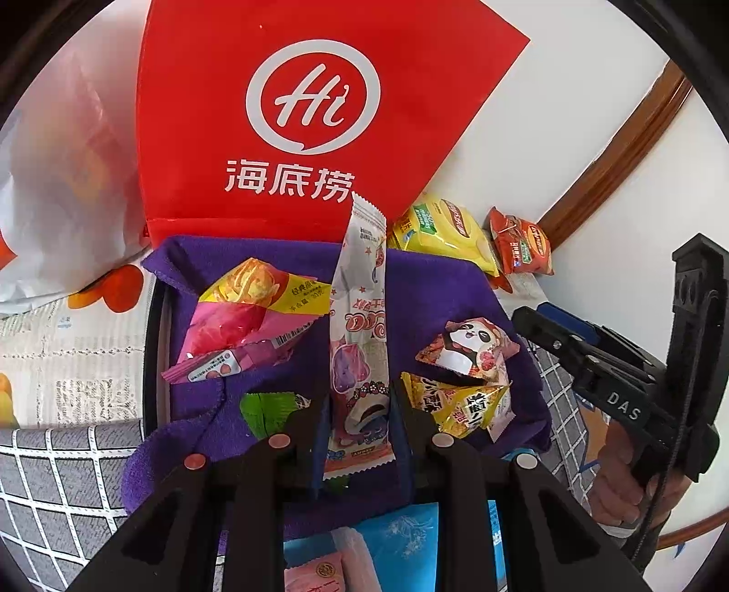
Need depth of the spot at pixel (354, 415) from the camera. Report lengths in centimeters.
The depth is 10.5 cm.

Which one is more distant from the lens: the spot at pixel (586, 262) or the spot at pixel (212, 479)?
The spot at pixel (586, 262) is the farther one.

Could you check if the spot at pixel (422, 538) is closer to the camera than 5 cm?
no

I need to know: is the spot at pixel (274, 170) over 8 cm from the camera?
yes

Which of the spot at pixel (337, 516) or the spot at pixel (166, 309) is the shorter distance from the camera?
I'd say the spot at pixel (337, 516).

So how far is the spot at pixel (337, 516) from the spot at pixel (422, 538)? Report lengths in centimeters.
Close to 4.8 cm.

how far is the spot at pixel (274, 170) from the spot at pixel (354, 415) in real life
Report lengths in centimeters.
~16.5 cm

